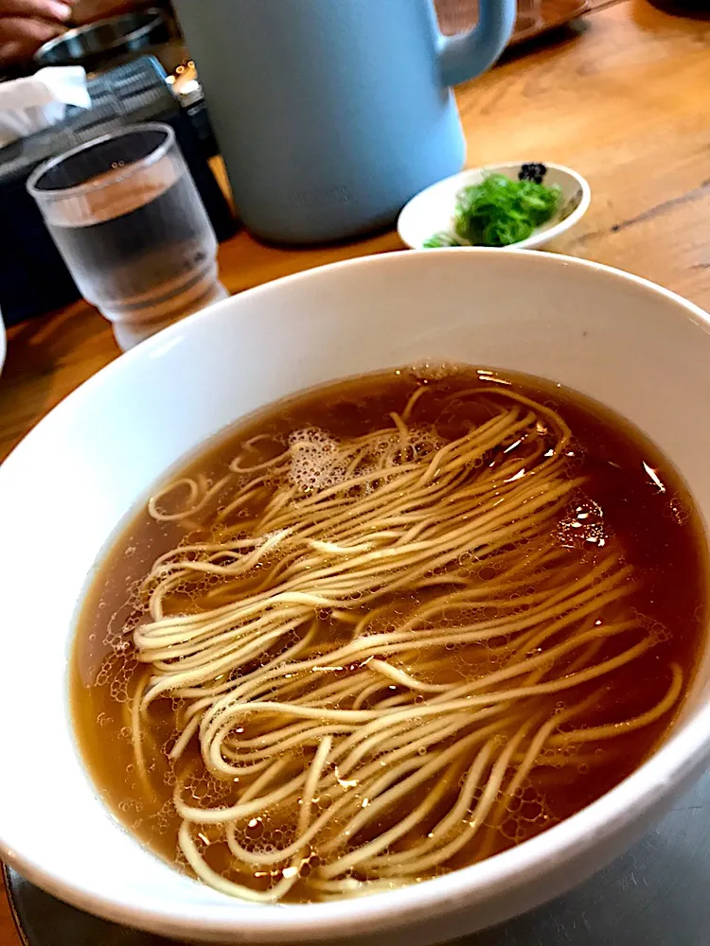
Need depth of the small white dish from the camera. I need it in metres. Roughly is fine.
Approx. 0.61 metres
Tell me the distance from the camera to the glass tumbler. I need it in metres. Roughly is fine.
Approx. 0.57 metres
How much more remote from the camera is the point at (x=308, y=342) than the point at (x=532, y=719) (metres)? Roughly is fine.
Approx. 0.10 metres
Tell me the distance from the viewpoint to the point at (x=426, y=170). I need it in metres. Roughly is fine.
Approx. 0.61 metres
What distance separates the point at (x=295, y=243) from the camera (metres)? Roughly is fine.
Approx. 0.62 metres
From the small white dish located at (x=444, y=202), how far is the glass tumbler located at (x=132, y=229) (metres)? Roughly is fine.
Approx. 0.15 metres
